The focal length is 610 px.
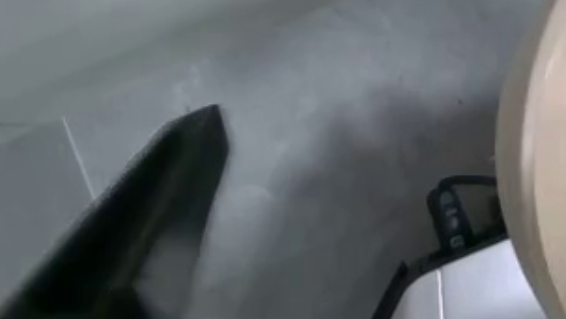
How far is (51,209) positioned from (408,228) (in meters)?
0.392

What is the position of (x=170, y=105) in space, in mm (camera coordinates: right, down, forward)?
(-125, -65, 753)

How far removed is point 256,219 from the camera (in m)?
0.742

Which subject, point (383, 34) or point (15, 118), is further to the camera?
point (383, 34)

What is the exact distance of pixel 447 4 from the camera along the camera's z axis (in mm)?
677

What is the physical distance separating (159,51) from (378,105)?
29.0 centimetres

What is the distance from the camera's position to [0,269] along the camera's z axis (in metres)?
0.611

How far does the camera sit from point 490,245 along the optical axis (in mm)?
459

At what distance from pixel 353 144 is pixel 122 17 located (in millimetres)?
366

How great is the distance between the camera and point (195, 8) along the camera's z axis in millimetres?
431

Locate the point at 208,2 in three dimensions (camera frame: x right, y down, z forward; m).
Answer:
(-0.047, -0.107, 0.427)

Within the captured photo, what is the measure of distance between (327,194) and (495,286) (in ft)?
0.947

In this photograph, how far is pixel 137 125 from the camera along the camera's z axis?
2.504 ft

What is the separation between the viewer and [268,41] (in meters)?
0.722

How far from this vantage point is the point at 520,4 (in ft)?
2.162

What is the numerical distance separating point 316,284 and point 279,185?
0.127 m

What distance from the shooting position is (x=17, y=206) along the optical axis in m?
0.666

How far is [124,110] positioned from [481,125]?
0.421 metres

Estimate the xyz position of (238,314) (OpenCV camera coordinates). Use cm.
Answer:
(-4.9, 18.7, 75.9)
